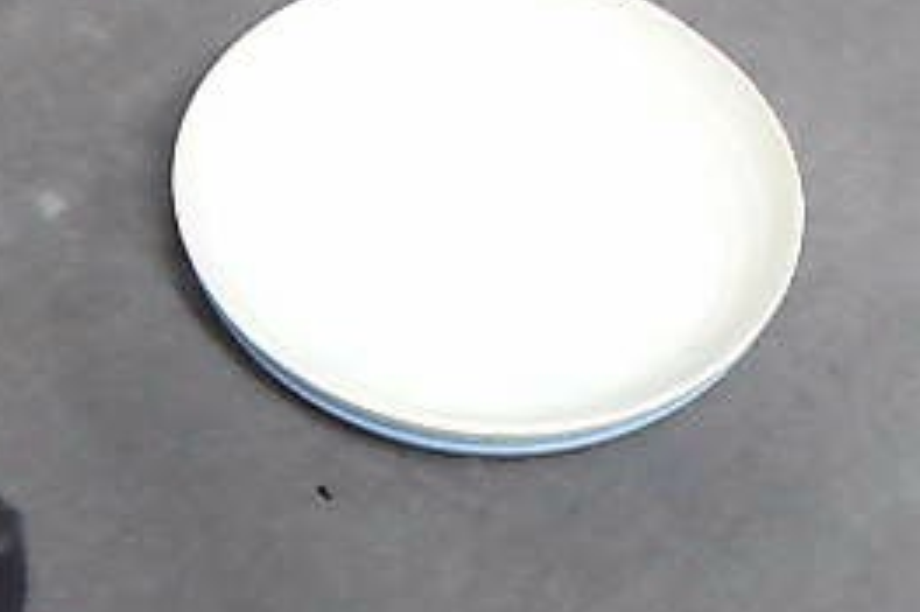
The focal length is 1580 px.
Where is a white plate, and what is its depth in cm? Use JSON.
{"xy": [487, 204], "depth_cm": 53.4}
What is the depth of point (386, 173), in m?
0.538
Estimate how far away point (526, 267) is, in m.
0.521
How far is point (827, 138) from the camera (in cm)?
58.1
